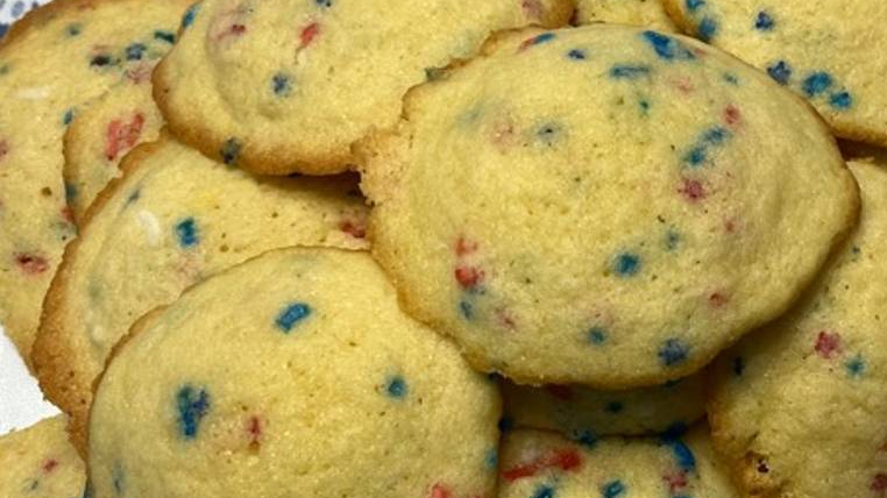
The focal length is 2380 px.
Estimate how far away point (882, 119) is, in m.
0.342
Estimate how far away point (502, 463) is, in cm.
32.9
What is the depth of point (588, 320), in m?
0.311
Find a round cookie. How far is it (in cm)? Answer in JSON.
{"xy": [602, 206], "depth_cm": 31.1}
